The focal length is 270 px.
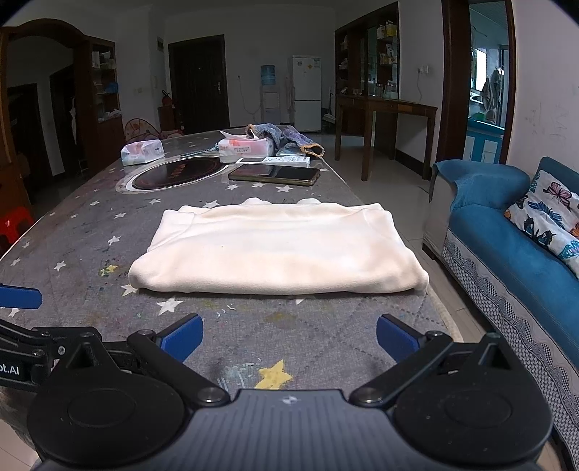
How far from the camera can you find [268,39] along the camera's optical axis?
3.719m

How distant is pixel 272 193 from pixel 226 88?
4.817 metres

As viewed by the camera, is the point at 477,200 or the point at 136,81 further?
the point at 136,81

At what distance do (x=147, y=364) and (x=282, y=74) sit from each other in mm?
5178

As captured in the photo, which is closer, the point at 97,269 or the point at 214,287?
the point at 214,287

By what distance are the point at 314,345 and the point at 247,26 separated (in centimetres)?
530.6

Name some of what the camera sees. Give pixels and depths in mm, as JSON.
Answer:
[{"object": "cream fleece garment", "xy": [278, 249], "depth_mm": 249}]

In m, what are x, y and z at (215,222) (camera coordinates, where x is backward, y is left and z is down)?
(-0.312, 0.087, -0.034)

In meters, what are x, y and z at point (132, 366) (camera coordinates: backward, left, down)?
(-0.078, 0.056, 0.041)

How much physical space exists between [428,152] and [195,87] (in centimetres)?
404.2

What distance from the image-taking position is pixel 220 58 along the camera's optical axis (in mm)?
3816

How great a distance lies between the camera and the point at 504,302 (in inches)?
29.45

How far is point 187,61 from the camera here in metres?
3.713

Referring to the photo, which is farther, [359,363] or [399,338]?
[359,363]

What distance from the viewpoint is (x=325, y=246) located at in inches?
10.01

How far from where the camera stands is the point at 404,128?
2681mm

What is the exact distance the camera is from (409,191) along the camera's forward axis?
2182 millimetres

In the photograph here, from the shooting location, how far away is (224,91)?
4173 millimetres
